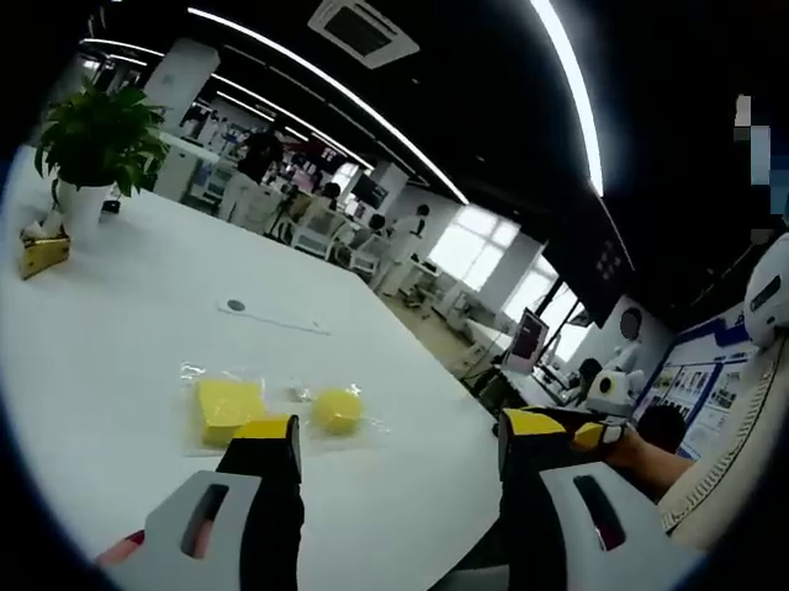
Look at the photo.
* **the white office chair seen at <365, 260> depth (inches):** 136
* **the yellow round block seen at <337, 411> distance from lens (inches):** 14
